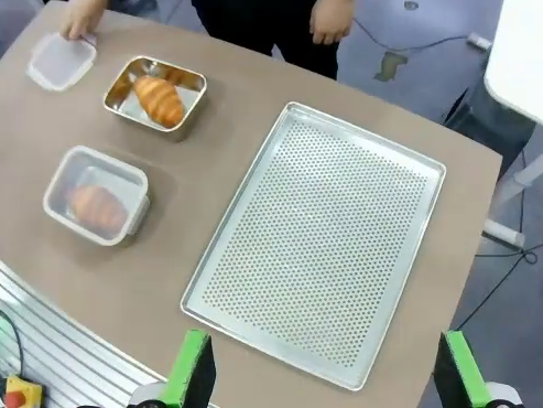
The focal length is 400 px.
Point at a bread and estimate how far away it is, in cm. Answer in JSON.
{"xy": [159, 97], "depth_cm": 64.1}
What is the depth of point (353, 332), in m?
0.598
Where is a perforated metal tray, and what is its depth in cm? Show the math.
Pixel: (305, 266)
Opposite edges: (268, 353), (365, 130)
Size in the image = sqrt((365 - 268)**2 + (353 - 130)**2) = 243 px
Physical size ~ 40.8 cm
Depth = focal length * physical size / size in the image = 400 * 40.8 / 243 = 67.2 cm
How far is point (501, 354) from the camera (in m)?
1.469
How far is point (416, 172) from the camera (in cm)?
67.6
